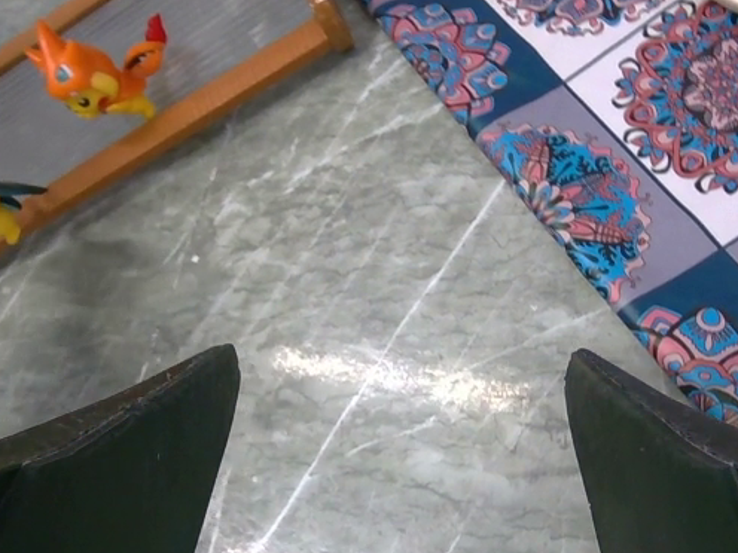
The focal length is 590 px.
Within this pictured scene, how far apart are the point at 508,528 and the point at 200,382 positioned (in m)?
0.159

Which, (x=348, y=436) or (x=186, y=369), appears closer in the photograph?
(x=186, y=369)

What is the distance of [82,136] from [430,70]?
0.251 meters

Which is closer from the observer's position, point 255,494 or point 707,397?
point 707,397

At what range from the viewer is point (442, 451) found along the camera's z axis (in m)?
0.253

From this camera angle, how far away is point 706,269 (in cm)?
23.1

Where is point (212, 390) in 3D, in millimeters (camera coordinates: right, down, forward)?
(-36, 26, 136)

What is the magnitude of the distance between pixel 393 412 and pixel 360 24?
241mm

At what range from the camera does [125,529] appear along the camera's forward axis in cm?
9.8

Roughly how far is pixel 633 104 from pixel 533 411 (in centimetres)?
15.3

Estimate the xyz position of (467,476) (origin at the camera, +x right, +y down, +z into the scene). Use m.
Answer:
(0.042, 0.085, 0.245)

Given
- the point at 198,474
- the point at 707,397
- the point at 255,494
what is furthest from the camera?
the point at 255,494

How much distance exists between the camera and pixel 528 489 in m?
0.233

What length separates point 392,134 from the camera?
0.327m

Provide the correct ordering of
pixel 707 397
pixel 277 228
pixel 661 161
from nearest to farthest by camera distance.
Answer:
pixel 707 397
pixel 661 161
pixel 277 228

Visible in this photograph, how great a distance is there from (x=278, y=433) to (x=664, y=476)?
0.230m

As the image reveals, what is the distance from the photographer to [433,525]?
24.4 centimetres

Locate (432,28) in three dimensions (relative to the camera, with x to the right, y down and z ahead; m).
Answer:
(0.036, -0.141, 0.334)

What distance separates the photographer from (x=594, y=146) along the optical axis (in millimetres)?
272

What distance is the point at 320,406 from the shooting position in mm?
286

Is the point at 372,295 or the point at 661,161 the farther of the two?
the point at 372,295

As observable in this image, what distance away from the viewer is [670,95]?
26.5 centimetres

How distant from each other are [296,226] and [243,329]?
0.208 feet
